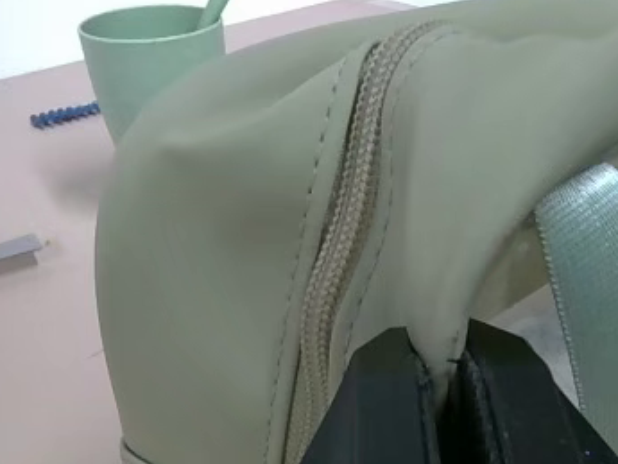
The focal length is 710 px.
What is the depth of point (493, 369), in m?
0.080
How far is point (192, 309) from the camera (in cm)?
13.7
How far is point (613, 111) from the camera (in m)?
0.101
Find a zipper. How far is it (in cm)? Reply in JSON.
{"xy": [357, 183], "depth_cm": 10.8}
